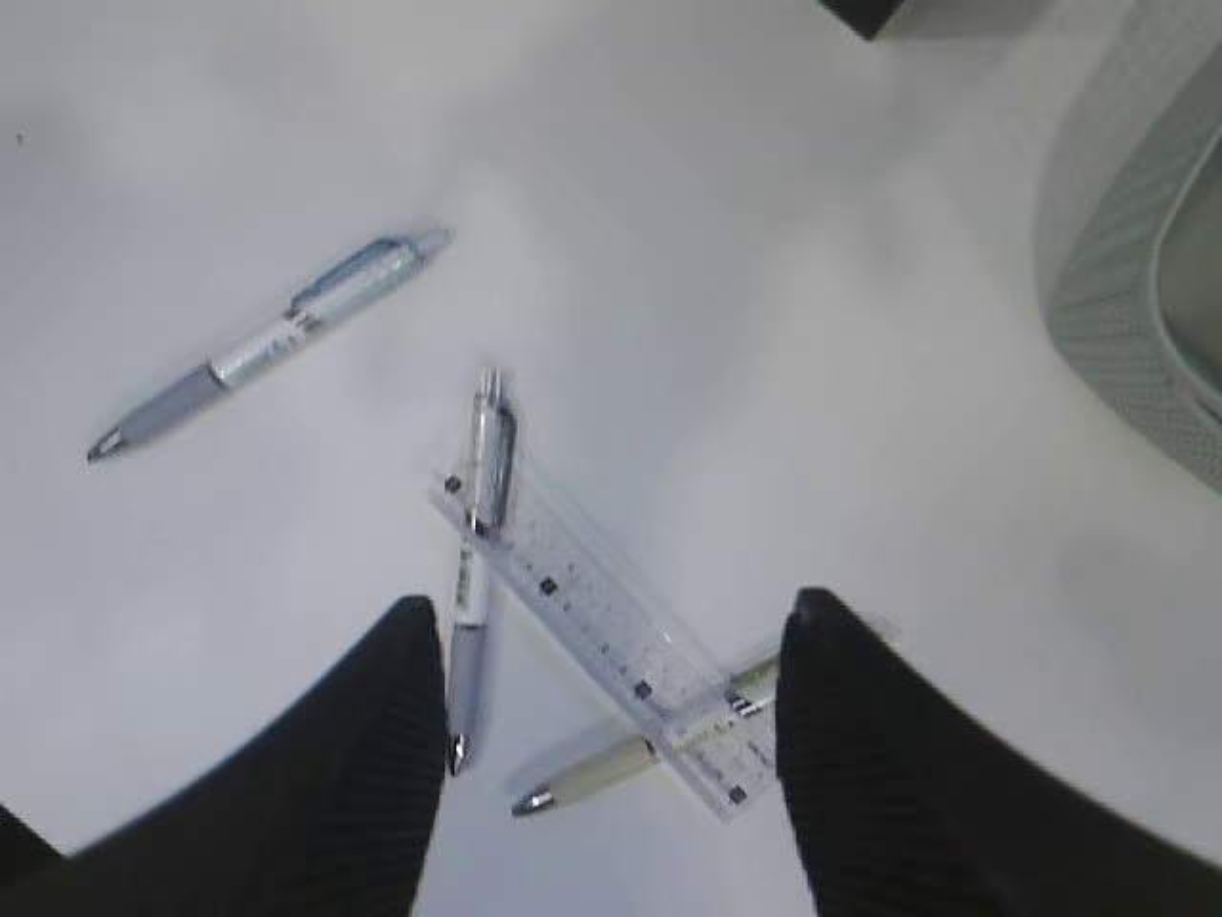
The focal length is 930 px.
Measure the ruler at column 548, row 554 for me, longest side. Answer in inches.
close to 5.4 in

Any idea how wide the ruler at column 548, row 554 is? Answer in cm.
My estimate is 3.6 cm.

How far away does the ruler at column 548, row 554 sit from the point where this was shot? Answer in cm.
Estimated at 34.3 cm.

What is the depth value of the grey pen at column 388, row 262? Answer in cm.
It's about 34.0 cm away.

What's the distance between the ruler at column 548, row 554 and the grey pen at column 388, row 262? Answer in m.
Estimated: 0.121 m.

